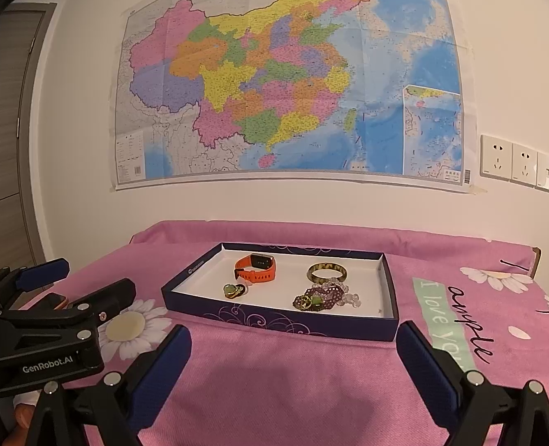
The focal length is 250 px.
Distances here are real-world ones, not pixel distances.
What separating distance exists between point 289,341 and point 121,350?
199mm

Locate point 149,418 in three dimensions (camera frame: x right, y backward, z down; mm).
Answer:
(-43, -57, 62)

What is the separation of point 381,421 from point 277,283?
0.836 ft

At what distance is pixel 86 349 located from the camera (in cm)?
7.5

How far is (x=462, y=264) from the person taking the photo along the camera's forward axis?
1.305ft

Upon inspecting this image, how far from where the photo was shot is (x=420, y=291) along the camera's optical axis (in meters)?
0.315

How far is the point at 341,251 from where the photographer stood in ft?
1.351

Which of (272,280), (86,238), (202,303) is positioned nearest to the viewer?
(202,303)

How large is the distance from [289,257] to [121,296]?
12.99 inches

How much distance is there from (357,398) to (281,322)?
0.120m

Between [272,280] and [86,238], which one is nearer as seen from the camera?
[272,280]

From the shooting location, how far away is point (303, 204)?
527mm

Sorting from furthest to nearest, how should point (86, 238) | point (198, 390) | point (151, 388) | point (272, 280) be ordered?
point (86, 238) > point (272, 280) > point (198, 390) > point (151, 388)

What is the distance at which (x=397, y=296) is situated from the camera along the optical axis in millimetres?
314

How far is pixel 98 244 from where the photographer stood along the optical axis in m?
0.780

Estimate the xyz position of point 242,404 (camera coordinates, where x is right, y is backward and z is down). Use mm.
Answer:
(-30, -171, 150)

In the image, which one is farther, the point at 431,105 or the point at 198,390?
the point at 431,105

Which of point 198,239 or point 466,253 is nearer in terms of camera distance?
point 466,253

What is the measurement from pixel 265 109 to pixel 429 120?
0.335 metres

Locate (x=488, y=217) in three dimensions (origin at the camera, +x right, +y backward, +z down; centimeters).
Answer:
(45.9, -40.2, -3.0)

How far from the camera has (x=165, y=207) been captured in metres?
0.638

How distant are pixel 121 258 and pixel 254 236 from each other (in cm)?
31.6

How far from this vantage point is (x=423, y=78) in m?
0.383
